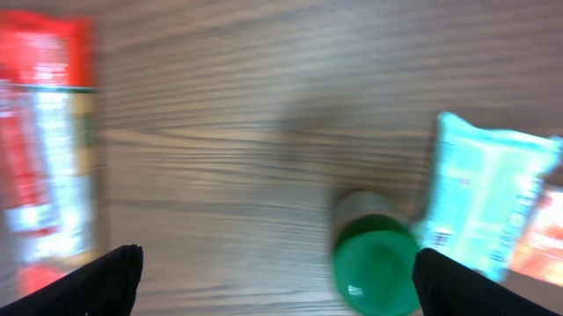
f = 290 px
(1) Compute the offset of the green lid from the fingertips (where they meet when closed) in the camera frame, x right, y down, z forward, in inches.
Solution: [2.4, 1.1, 3.4]
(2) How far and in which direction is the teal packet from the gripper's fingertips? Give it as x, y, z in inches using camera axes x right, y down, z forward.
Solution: [6.5, -1.2, 4.7]
